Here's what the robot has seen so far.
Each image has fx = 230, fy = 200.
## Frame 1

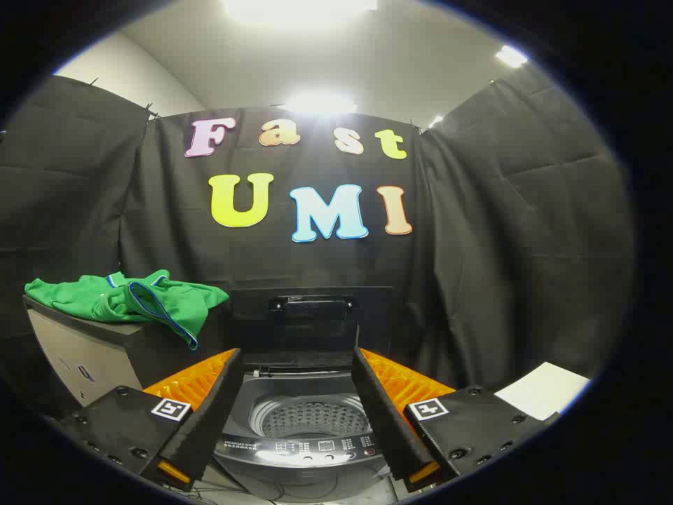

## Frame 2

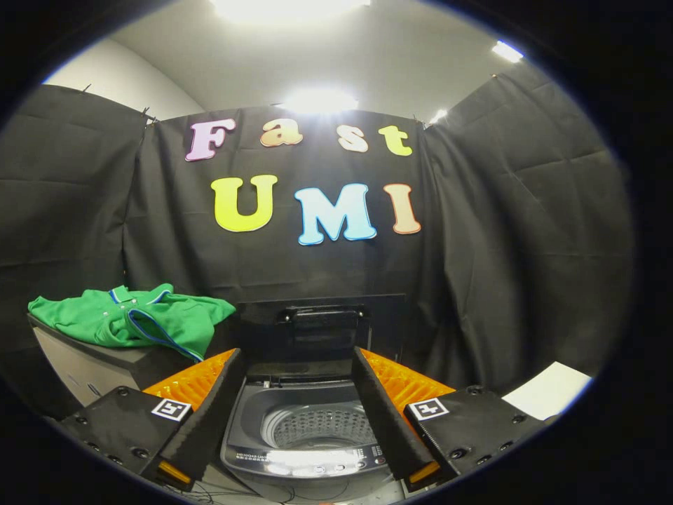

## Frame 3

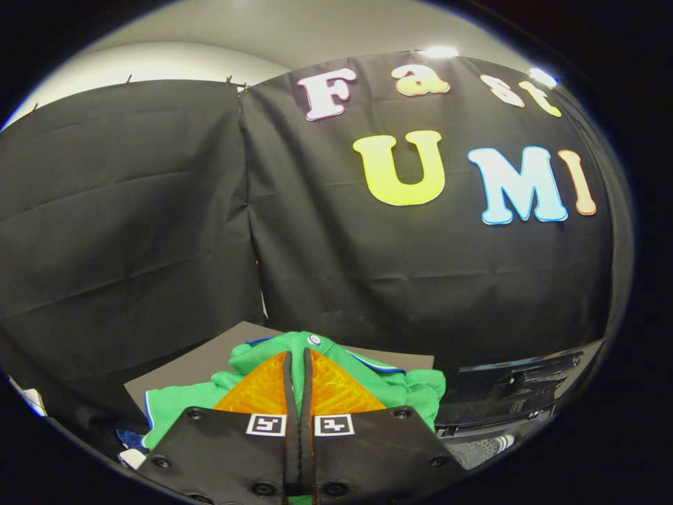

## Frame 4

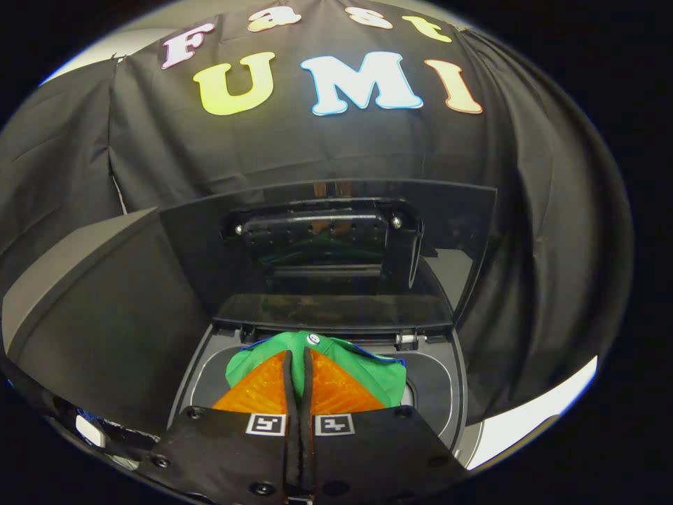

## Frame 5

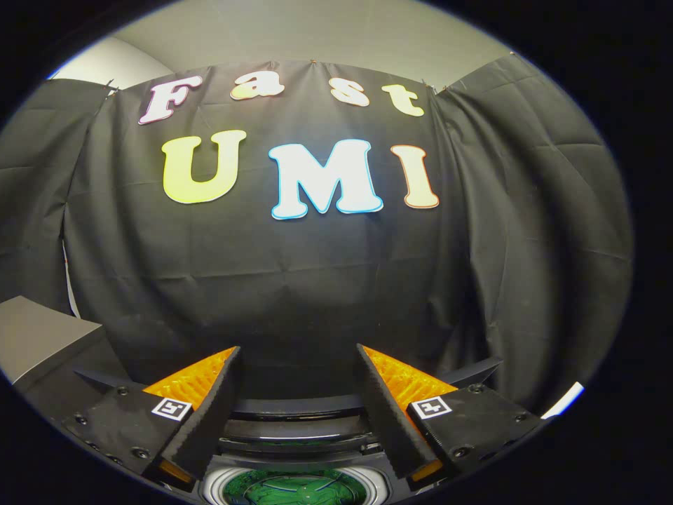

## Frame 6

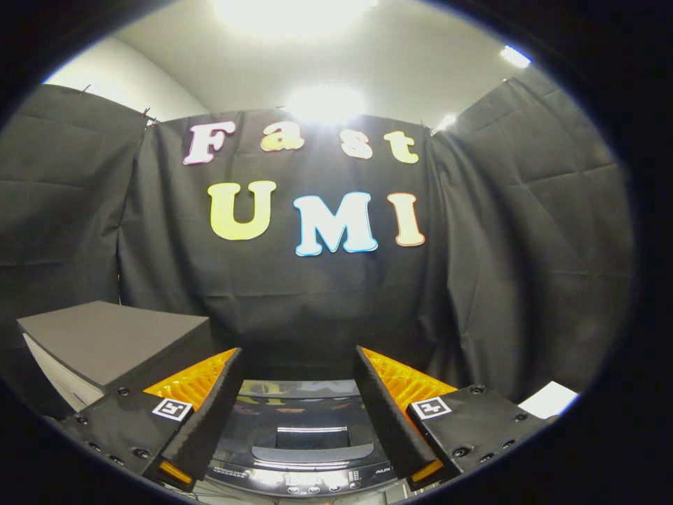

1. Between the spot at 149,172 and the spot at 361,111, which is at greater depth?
Farther: the spot at 361,111
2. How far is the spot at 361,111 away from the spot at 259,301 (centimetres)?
It's about 261.6 cm.
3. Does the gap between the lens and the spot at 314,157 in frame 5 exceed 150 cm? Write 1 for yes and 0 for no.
0
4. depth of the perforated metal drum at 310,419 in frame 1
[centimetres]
The perforated metal drum at 310,419 in frame 1 sits about 44.7 cm away.
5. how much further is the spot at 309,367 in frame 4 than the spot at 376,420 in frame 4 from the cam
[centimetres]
Just about 5.1 cm.
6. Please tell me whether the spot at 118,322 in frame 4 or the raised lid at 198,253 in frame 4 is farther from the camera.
The farther one is the raised lid at 198,253 in frame 4.
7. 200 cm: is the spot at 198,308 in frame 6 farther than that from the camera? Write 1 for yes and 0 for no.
0
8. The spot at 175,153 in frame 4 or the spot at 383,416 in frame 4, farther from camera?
The spot at 175,153 in frame 4 is the more distant one.
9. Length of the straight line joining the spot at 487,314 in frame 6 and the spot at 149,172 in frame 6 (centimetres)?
Around 174.6 cm.
